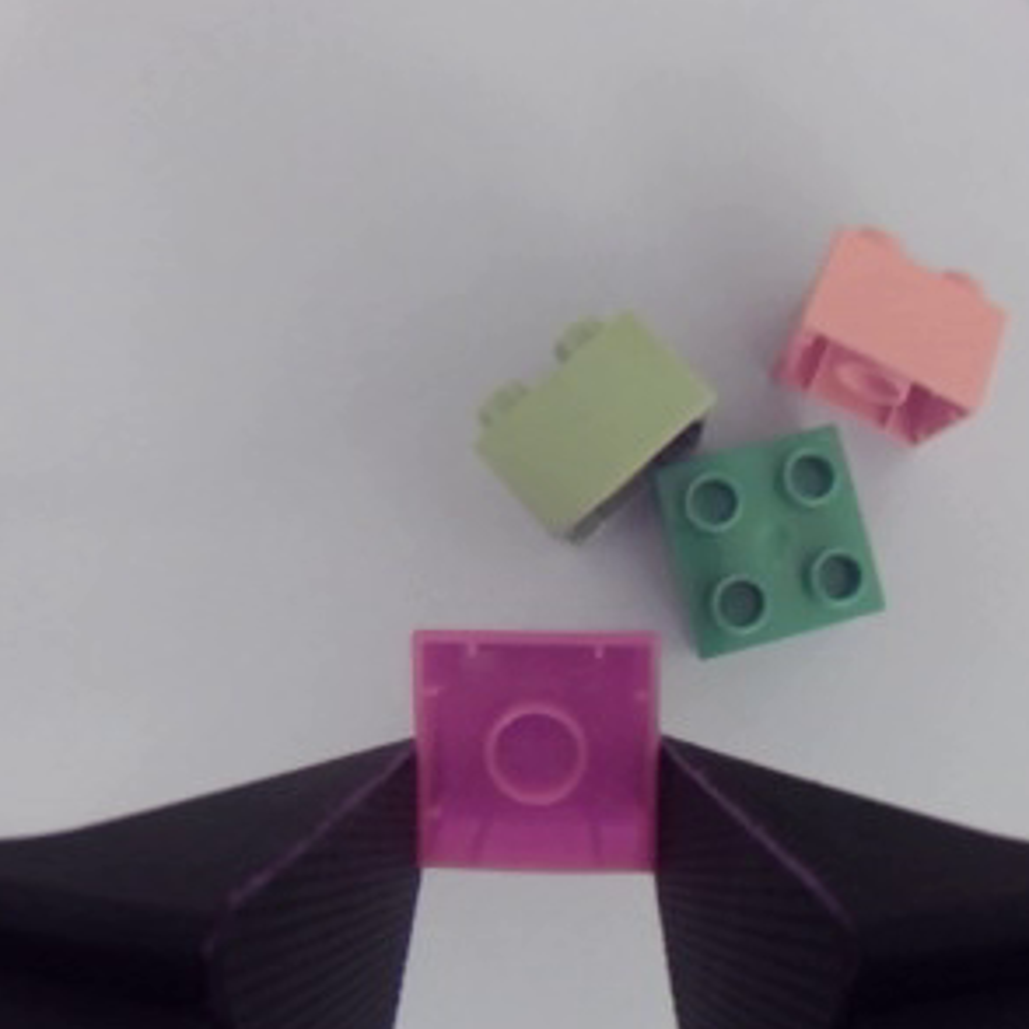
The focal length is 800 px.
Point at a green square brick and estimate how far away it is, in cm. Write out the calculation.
Pixel: (764, 540)
Edge pixels: (743, 445), (793, 635)
Apparent size = √((793 − 743)² + (635 − 445)²) = 196 px
Real size ≈ 3.1 cm
Distance from the camera = focal length × real size ÷ apparent size = 800 × 3.1 ÷ 196 = 12.7 cm
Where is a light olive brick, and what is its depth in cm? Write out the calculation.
Pixel: (593, 414)
Edge pixels: (513, 491), (669, 350)
Apparent size = √((669 − 513)² + (491 − 350)²) = 210 px
Real size ≈ 3.1 cm
Distance from the camera = focal length × real size ÷ apparent size = 800 × 3.1 ÷ 210 = 11.8 cm
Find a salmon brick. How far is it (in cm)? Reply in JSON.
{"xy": [894, 330], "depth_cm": 10.9}
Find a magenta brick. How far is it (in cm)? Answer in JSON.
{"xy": [540, 729], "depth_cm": 9.7}
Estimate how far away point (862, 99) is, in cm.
14.3
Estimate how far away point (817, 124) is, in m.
0.14
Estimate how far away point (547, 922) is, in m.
0.14
